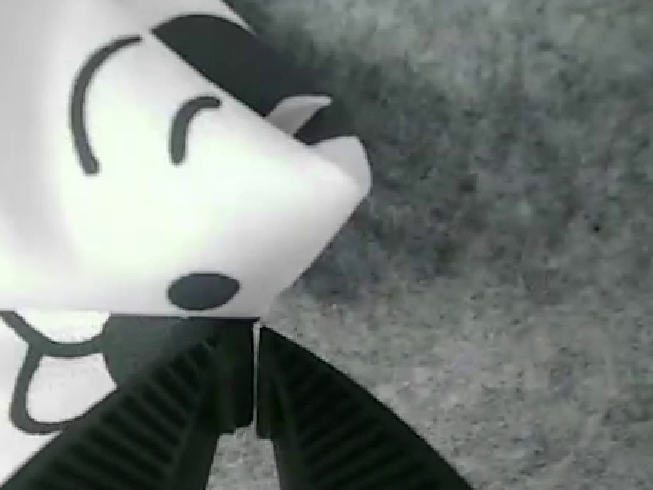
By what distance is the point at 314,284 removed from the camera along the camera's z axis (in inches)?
5.36

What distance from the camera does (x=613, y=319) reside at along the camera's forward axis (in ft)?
0.458

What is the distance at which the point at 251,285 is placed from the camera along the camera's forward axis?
11.6cm

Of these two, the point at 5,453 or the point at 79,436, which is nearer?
the point at 79,436

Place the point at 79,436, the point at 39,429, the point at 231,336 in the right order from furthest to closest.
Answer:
1. the point at 39,429
2. the point at 231,336
3. the point at 79,436

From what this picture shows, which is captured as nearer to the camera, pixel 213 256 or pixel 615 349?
pixel 213 256

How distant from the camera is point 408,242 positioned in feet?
0.431

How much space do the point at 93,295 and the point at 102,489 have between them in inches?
1.40

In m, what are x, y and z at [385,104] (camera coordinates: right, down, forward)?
(0.010, -0.024, 0.118)

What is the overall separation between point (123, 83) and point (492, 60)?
5.8 centimetres

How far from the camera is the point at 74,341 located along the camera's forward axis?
0.428 feet

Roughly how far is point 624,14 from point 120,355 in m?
0.107

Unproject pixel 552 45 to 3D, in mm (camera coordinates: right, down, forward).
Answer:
(36, -32, 112)

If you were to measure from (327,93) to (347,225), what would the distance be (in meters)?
0.026

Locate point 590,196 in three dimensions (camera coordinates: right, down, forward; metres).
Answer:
(0.047, -0.009, 0.126)

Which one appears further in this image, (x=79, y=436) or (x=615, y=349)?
(x=615, y=349)

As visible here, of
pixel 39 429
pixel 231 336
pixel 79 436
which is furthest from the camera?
pixel 39 429

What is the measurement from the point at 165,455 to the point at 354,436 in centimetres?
2.7

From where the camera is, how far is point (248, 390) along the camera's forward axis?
12.1cm

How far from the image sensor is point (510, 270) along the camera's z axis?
0.440ft

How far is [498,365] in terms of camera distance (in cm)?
14.6

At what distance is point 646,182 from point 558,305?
29 mm

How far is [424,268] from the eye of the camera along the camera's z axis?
0.134 m
